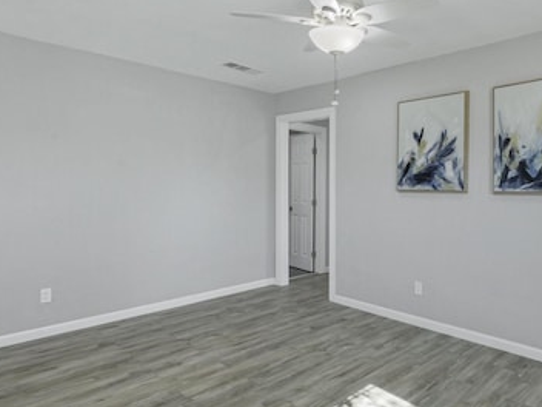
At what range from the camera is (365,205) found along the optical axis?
171 inches

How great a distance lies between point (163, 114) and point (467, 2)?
3392 mm

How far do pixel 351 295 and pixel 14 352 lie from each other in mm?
3042

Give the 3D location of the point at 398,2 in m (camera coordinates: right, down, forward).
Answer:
(0.65, -1.03, 1.90)

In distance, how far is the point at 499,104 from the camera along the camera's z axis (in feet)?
9.88

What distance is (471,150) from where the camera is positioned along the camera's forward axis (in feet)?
10.8

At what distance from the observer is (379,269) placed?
166 inches

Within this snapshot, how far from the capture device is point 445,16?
2659mm

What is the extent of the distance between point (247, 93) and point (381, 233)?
2.54 m

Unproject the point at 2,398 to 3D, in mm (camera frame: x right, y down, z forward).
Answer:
(-1657, 1240, 3139)

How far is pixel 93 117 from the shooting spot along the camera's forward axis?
437 centimetres

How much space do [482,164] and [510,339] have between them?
150cm

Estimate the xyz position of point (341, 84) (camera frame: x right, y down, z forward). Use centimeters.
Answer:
(84, -140, 455)

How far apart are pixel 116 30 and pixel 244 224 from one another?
268cm

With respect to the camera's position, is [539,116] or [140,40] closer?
[539,116]

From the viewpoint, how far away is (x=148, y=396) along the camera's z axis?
9.70 feet

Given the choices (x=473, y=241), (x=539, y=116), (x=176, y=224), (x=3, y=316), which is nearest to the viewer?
(x=539, y=116)

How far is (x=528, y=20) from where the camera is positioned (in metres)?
2.59

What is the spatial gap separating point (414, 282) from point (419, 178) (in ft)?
3.45

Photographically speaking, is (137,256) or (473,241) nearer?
(473,241)

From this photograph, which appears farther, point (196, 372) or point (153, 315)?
point (153, 315)

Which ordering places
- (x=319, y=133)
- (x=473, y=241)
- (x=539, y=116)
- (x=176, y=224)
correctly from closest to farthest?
(x=539, y=116) < (x=473, y=241) < (x=176, y=224) < (x=319, y=133)

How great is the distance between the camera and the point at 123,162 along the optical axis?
15.0 feet
